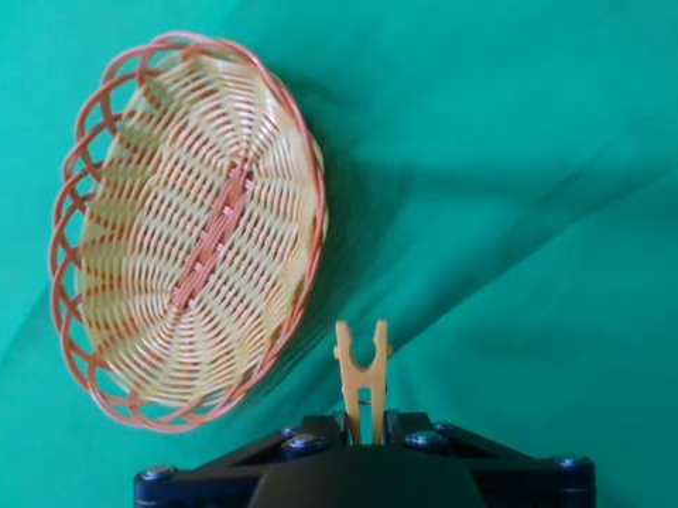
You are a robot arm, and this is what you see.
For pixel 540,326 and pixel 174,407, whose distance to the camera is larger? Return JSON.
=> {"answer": "pixel 174,407"}
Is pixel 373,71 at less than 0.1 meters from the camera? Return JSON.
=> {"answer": false}
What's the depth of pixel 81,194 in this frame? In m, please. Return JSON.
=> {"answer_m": 0.358}
